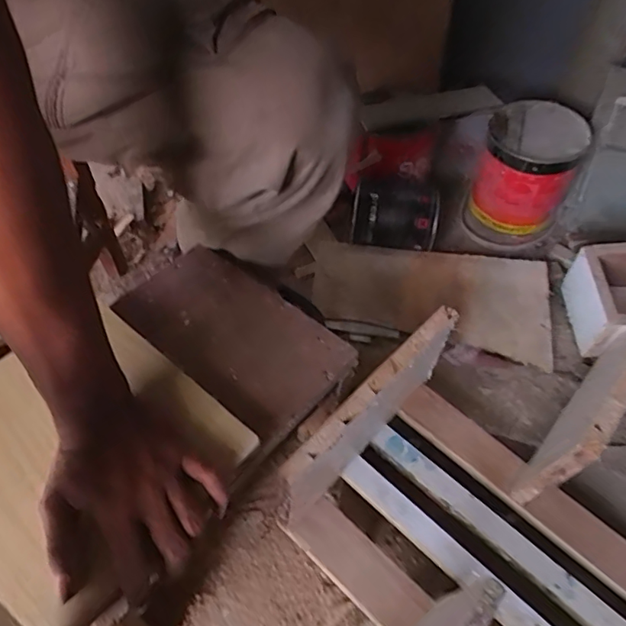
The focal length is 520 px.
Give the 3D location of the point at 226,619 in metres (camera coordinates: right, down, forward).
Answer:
(-0.090, 0.318, 0.545)

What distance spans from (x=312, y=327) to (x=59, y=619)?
0.981 ft

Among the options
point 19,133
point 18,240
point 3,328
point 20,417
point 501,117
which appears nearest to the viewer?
point 19,133

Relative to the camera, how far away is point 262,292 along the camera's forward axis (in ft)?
1.74

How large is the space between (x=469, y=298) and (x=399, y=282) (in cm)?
10.4

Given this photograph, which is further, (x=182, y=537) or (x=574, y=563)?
(x=574, y=563)

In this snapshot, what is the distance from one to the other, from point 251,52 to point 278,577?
514 millimetres

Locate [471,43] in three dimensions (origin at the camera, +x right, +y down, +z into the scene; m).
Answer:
(0.390, -0.665, 1.285)

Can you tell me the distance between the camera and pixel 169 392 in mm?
439

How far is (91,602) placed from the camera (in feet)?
1.13

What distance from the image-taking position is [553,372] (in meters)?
0.72

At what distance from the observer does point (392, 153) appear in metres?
0.83

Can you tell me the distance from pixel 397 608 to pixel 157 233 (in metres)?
0.72

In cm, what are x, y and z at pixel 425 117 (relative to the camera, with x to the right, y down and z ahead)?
(18.2, -31.5, 84.2)

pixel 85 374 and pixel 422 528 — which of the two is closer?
pixel 85 374

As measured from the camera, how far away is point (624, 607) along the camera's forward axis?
53.9 cm

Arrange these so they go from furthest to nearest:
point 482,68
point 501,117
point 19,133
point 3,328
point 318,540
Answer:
point 482,68
point 501,117
point 318,540
point 3,328
point 19,133

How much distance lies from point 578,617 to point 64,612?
482 millimetres

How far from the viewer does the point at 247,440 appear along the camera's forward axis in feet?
1.36

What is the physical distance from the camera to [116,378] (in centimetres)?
38.8

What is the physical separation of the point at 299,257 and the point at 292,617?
1.682ft

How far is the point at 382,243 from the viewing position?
0.83 meters

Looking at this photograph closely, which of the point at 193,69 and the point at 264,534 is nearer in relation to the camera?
the point at 193,69
